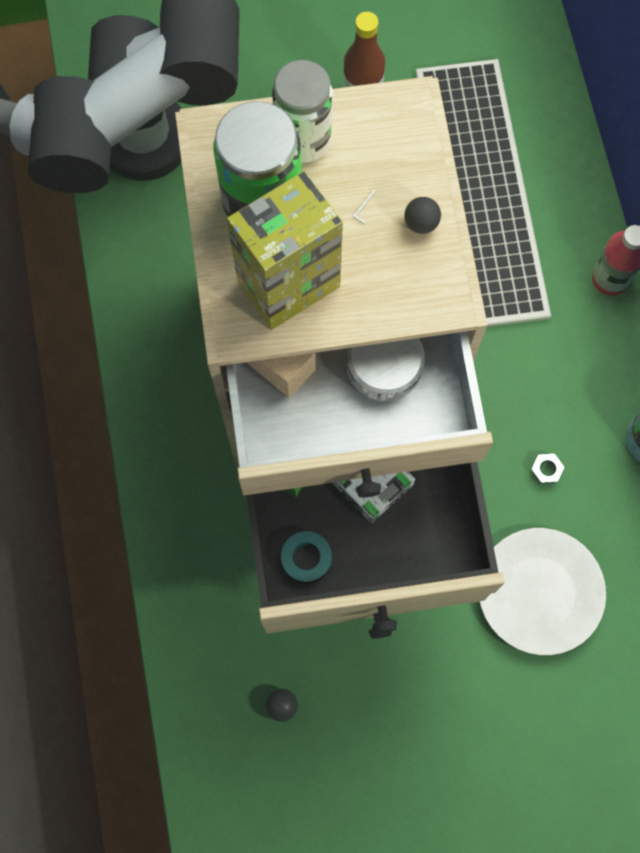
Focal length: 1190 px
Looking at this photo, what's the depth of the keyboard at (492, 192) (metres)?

1.78 m

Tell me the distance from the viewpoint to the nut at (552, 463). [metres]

1.67 m

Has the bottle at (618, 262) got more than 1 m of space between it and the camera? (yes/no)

yes

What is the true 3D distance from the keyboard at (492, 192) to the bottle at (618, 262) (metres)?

0.24 m

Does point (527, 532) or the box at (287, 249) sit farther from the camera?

point (527, 532)

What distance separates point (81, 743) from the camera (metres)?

2.19 m

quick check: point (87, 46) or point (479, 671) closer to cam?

point (479, 671)

